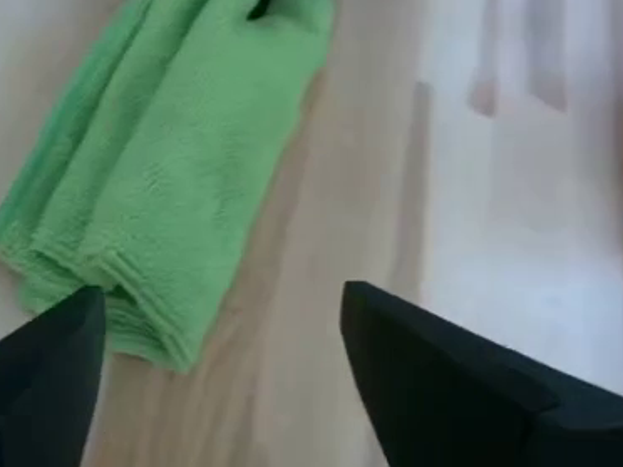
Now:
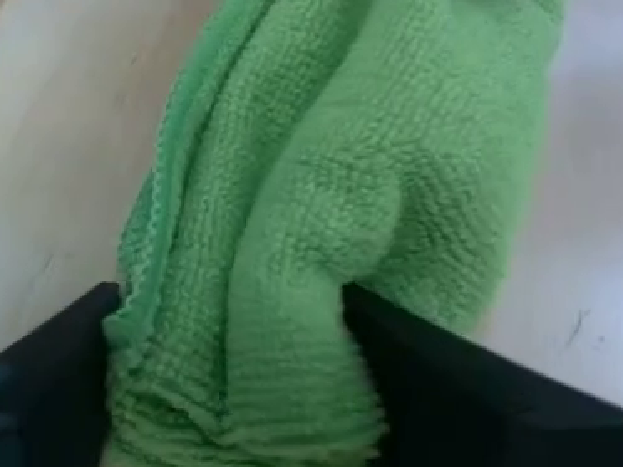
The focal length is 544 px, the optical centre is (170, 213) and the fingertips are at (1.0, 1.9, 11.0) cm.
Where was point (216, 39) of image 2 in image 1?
[99, 52]
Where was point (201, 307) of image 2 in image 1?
[76, 206]
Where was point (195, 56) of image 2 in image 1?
[87, 62]
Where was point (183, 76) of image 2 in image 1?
[78, 74]
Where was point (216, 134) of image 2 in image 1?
[100, 109]
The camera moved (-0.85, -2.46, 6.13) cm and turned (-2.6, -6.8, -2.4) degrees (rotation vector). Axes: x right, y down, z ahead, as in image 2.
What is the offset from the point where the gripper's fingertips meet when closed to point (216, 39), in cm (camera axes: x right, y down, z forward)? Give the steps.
Same point in image 1: (99, 52)
Lens distortion: small
Corrected for the turn = (99, 52) rotated by (2.6, 6.8, 2.4) degrees = (171, 25)
Parallax in x = 171 − 216 = -45 px
Pixels from centre = 171 − 170 = 1 px
Depth = (focal length × move right − pixels from centre × move ahead) ÷ parallax = (544 × (-0.85) − 1 × 6.13) ÷ (-45) = (-462.4 − 6.13) ÷ (-45) = -468.53 ÷ (-45) = 10.4 cm
Right of the camera = (x − centre x) × depth ÷ focal length = (216 − 170) × 10.4 ÷ 544 = 0.9 cm
Down from the camera = (y − centre y) × depth ÷ focal length = (39 − 213) × 10.4 ÷ 544 = -3.3 cm
Offset = (right, down, depth) − fingertips = (0.9, -3.3, 10.4) − (1.0, 1.9, 11.0) = (-0.1, -5.2, -0.6) cm
Is that point where the fingertips would close? no
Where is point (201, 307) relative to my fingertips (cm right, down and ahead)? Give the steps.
Same point in image 1: (76, 206)
Lens distortion: small
Corrected for the turn = (76, 206) rotated by (2.6, 6.8, 2.4) degrees = (142, 179)
Parallax in y = 179 − 307 = -128 px
Pixels from centre = 179 − 213 = -34 px
Depth = (focal length × move down − pixels from centre × move ahead) ÷ parallax = (544 × (-2.46) − (-34) × 6.13) ÷ (-128) = (-1338.24 − (-208.42)) ÷ (-128) = -1129.82 ÷ (-128) = 8.8 cm
Right of the camera = (x − centre x) × depth ÷ focal length = (201 − 170) × 8.8 ÷ 544 = 0.5 cm
Down from the camera = (y − centre y) × depth ÷ focal length = (307 − 213) × 8.8 ÷ 544 = 1.5 cm
Offset = (right, down, depth) − fingertips = (0.5, 1.5, 8.8) − (1.0, 1.9, 11.0) = (-0.5, -0.4, -2.2) cm
Is that point where the fingertips would close? maybe
